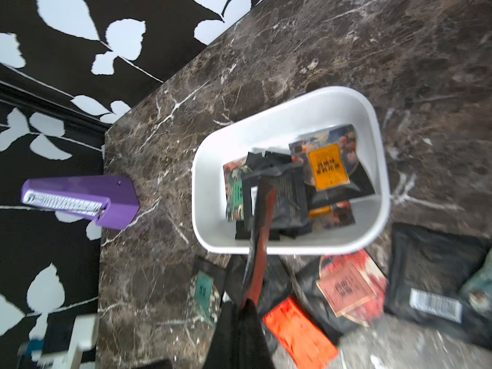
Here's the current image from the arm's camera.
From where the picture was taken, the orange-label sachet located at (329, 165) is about 26 cm away.
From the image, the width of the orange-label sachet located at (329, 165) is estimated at 4 cm.
